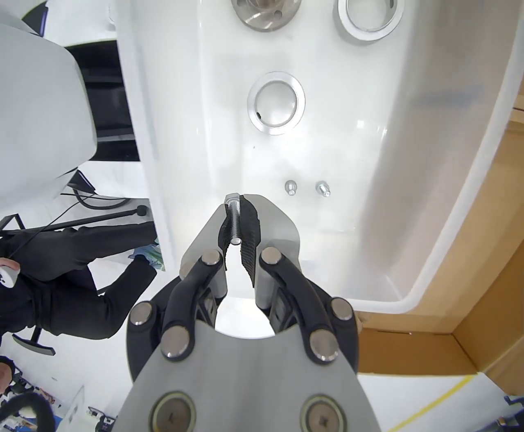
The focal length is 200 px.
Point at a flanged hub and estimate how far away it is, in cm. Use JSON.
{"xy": [266, 12], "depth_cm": 13.8}
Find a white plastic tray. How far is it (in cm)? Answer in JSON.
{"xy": [351, 135], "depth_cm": 18.0}
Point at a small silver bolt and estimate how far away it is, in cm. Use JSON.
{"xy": [233, 222], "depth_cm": 12.4}
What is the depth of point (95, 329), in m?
0.767
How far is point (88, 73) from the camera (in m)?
0.483
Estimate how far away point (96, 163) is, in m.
0.577
